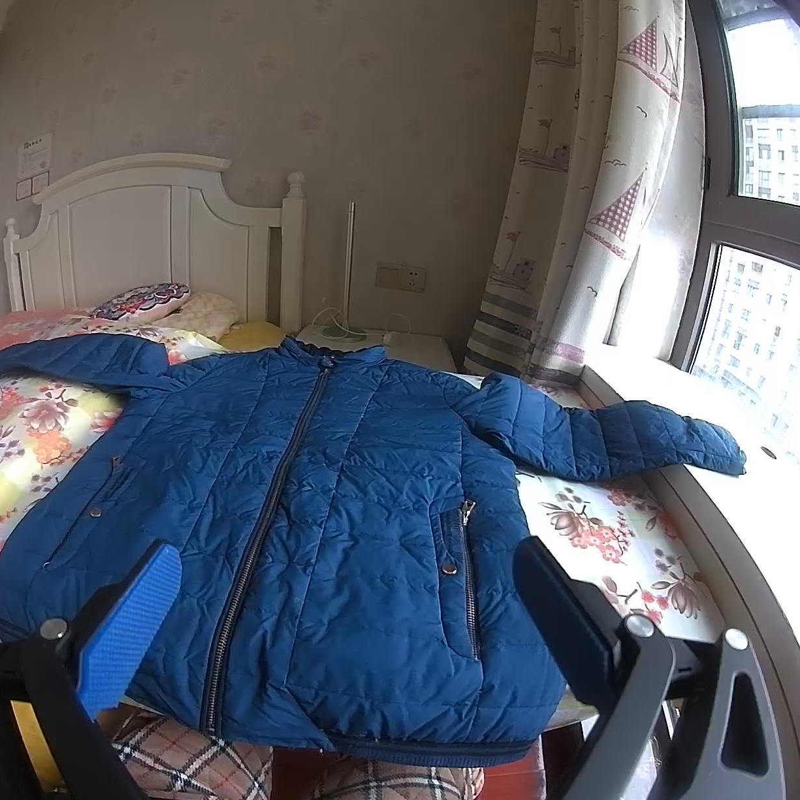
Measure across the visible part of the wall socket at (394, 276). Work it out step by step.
True size ≈ 16.9 cm
Opposite edges: (376, 274), (425, 280)
Apparent size = √((425 − 376)² + (280 − 274)²) = 49 px
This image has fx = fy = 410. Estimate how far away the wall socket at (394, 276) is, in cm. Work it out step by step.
Depth = focal length × true size / apparent size = 410 × 16.9 / 49 = 141.4 cm
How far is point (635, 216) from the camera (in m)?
0.496
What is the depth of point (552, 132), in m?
0.764
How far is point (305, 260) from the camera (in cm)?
132.3
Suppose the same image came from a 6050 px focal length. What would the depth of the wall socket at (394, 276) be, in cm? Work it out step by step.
Depth = focal length × true size / apparent size = 6050 × 16.9 / 49 = 2086.6 cm
